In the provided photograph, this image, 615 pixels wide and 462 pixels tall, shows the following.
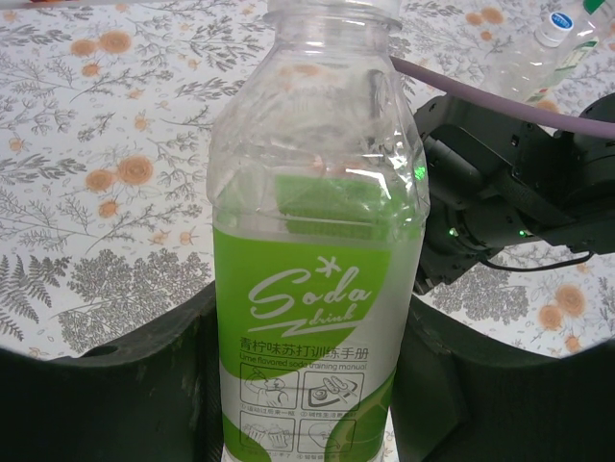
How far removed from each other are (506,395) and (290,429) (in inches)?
2.65

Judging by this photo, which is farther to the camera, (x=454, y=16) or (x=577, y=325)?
(x=454, y=16)

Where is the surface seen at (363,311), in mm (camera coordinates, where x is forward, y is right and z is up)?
(88, 14, -18)

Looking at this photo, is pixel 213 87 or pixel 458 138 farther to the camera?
pixel 213 87

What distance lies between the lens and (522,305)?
460 mm

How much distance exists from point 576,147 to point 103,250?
1.412 feet

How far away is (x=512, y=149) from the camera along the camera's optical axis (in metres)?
0.227

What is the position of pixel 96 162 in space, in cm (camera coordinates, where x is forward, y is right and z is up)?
(44.4, -24.6, 8.3)

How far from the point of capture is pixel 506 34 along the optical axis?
0.639 m

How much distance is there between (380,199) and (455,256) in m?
0.284

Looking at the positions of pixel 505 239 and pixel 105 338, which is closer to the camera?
pixel 505 239

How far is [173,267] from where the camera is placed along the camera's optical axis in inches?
16.28

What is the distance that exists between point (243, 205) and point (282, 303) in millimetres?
24

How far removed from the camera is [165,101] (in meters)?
0.488

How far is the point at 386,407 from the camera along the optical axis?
4.14 inches

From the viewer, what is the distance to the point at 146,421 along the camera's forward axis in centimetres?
6.5

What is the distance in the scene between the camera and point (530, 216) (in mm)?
238

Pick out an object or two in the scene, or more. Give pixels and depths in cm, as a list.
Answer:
- green soda bottle (312, 289): 8.5 cm
